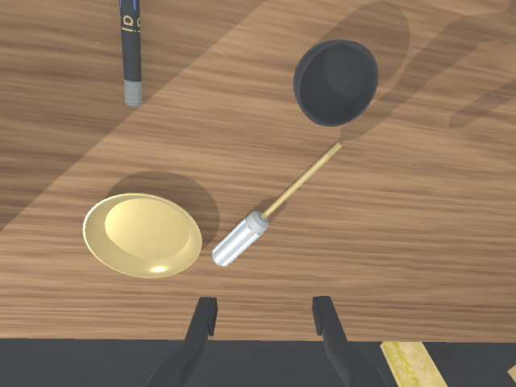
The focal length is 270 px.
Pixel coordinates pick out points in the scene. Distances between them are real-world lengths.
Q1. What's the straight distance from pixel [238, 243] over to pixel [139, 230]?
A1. Roughly 77 millimetres

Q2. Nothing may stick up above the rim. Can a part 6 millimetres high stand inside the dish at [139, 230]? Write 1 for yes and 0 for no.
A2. 1

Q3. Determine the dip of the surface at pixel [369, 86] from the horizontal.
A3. Roughly 88 deg

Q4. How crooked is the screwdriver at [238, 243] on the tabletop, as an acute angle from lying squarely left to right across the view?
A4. Roughly 49 deg

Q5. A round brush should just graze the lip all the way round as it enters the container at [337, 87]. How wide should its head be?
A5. Roughly 42 millimetres

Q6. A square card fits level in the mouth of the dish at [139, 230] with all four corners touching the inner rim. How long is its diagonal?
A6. Roughly 82 millimetres

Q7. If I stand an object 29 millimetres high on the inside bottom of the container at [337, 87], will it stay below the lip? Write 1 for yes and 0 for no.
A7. 0

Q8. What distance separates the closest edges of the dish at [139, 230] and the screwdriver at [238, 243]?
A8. Roughly 11 millimetres

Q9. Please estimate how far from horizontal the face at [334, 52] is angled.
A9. Roughly 0 deg

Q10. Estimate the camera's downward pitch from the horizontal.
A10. Roughly 56 deg

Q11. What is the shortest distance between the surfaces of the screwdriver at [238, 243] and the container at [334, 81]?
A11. Roughly 16 millimetres

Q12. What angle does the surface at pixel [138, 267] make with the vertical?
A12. Roughly 47 deg

